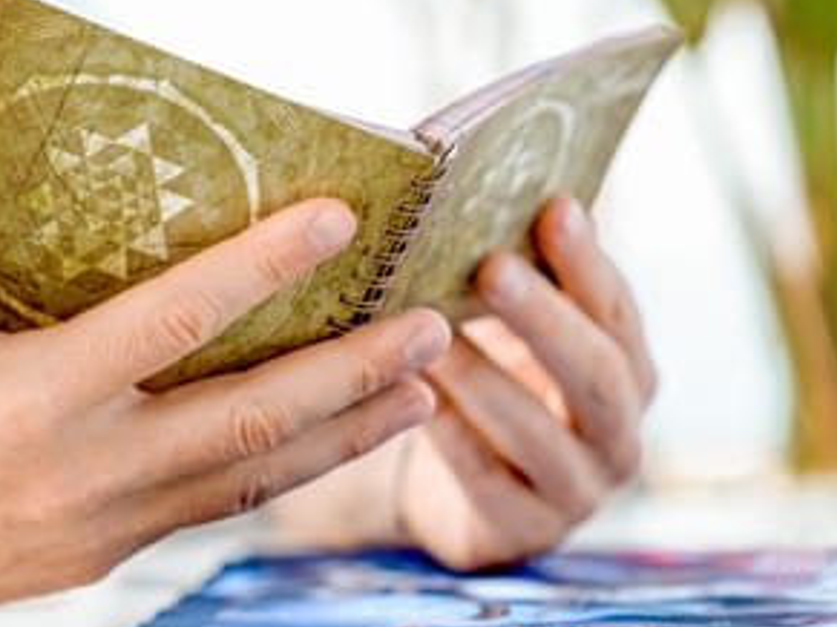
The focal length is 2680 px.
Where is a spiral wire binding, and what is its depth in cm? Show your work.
Location: (386, 251)
Endpoints: (337, 335), (447, 150)
Size in the image = √((447 - 337)² + (335 - 150)²) = 215 px
Real size ≈ 6.0 cm
Depth = focal length · real size / size in the image = 2680 · 6.0 / 215 = 74.8 cm
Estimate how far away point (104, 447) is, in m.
0.738
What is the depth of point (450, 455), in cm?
91.0
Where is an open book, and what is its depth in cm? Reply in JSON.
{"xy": [185, 165], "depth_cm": 70.9}
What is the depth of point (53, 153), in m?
0.708
